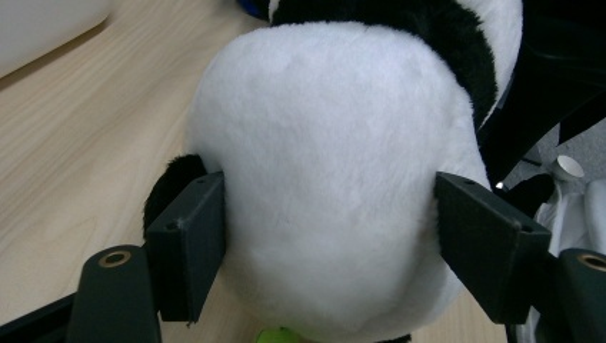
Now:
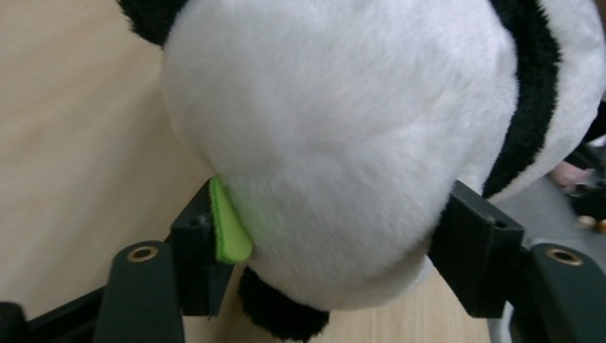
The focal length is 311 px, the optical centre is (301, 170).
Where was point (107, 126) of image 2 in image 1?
[132, 154]
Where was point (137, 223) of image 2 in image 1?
hidden
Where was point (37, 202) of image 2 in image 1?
[89, 218]
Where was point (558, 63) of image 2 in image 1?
[477, 27]
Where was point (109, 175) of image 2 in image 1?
[135, 191]
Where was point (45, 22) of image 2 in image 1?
[81, 82]
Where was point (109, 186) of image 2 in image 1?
[136, 200]
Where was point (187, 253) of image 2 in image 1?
on the gripper
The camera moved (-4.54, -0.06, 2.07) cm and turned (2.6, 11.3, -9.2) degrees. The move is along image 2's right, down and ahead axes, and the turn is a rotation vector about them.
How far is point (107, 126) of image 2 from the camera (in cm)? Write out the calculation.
Same point in image 1: (132, 154)
Lens distortion: small
Corrected for the turn = (132, 154) rotated by (-2.6, -11.3, 9.2) degrees = (47, 131)
Parallax in x = 47 − 107 = -60 px
Pixels from centre = 47 − 301 = -254 px
Depth = (focal length × move right − pixels from centre × move ahead) ÷ parallax = (311 × (-4.54) − (-254) × 2.07) ÷ (-60) = (-1411.94 − (-525.78)) ÷ (-60) = -886.16 ÷ (-60) = 14.8 cm
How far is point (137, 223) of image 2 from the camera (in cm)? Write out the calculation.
Same point in image 1: hidden, so can't triangulate
Depth by eye ≈ 12.7 cm
